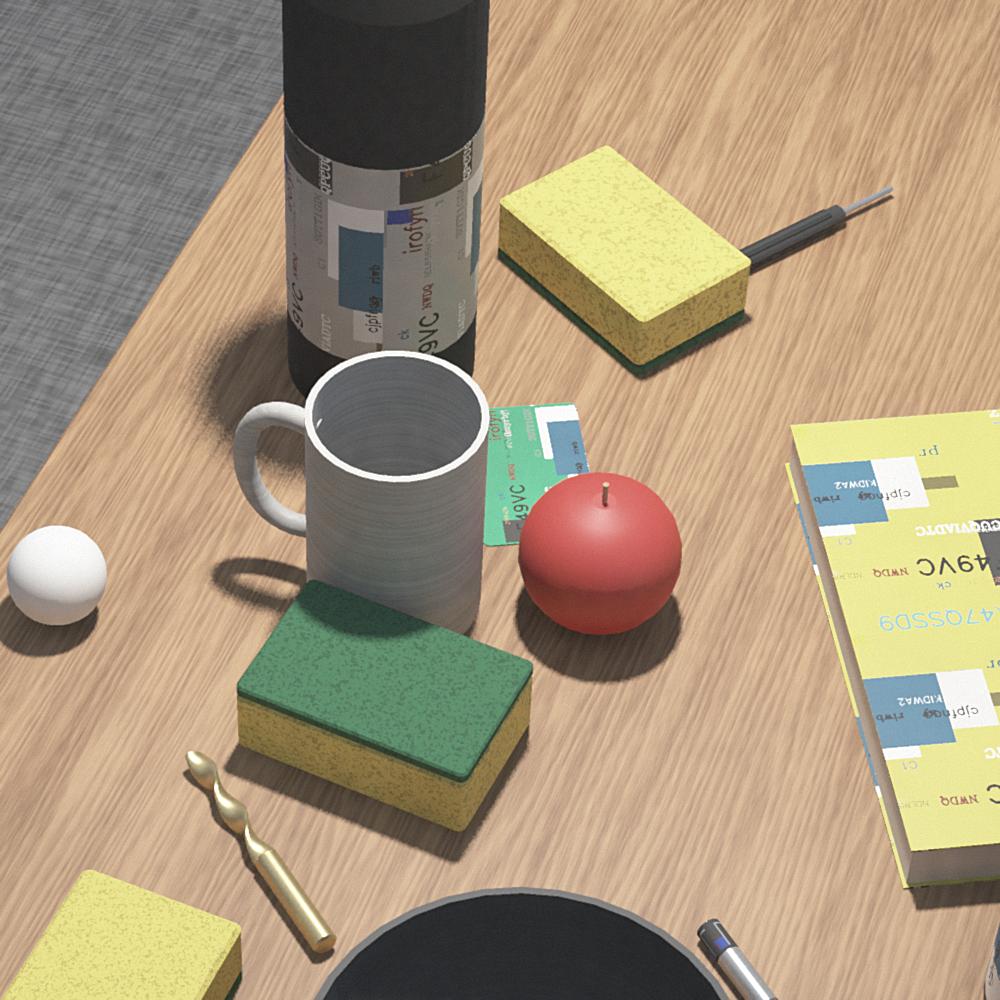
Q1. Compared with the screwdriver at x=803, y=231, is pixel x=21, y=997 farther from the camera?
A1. No.

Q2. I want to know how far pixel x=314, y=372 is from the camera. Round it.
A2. 1.5 meters.

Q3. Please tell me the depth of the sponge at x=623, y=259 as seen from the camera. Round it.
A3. 1.5 meters.

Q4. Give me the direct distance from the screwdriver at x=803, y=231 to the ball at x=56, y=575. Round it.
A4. 0.4 meters.

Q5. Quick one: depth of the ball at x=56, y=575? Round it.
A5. 1.3 meters.

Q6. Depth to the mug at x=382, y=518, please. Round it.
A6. 1.3 meters.

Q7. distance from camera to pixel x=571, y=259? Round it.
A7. 1.5 meters.

